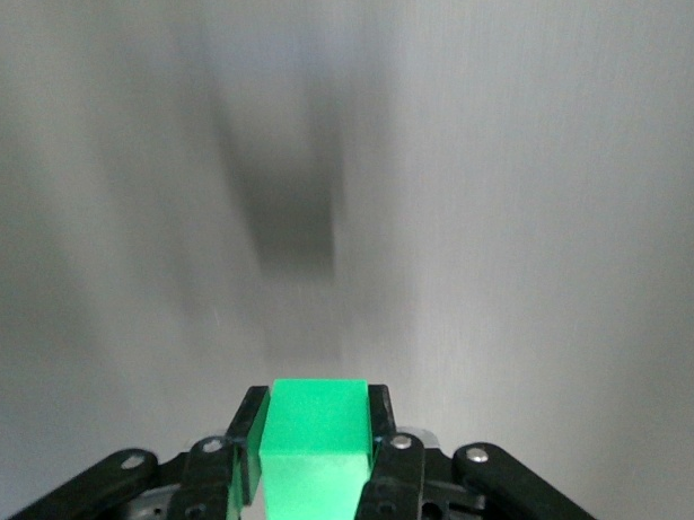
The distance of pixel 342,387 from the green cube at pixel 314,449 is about 2.7 cm.
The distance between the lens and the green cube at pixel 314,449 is 12.8 cm.
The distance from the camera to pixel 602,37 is 16.7 cm.
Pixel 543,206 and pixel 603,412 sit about 13.2 cm from each other.
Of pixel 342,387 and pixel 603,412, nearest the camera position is pixel 342,387.
